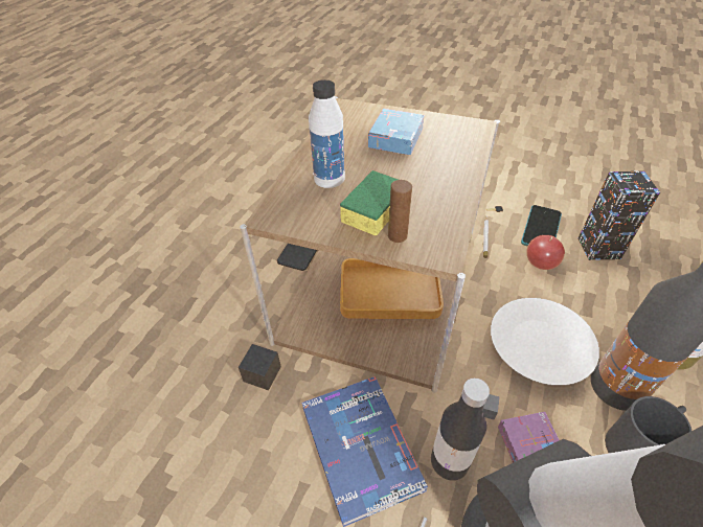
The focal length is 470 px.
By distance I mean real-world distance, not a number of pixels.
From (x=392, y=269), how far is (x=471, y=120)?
1.089ft

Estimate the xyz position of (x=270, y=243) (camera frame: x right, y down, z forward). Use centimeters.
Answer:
(-18.6, -4.7, 107.7)

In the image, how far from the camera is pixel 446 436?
24.91 inches

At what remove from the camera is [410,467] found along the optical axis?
0.711m

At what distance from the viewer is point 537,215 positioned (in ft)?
3.655

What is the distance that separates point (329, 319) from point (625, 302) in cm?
59.3

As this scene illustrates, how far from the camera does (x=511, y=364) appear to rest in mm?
829

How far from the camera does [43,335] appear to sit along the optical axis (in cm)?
91.1

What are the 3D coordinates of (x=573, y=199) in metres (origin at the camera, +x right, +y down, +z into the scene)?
(0.550, -0.159, 1.166)

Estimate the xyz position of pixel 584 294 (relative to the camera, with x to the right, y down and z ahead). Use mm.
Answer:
(475, 63, 961)

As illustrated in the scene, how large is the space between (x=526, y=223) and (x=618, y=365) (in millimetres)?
439

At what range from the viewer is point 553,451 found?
0.537 m

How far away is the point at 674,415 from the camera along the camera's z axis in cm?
69.7

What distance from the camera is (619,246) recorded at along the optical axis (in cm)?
99.5

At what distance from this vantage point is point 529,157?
129.0 cm

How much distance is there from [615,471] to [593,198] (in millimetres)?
948
